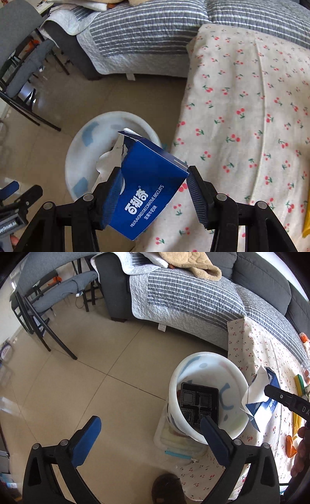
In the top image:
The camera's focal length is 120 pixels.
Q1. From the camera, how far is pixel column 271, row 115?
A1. Approx. 0.153 m

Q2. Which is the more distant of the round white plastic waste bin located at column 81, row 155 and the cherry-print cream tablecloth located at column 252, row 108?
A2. The round white plastic waste bin

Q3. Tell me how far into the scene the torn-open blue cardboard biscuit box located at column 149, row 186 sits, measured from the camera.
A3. Approx. 0.105 m

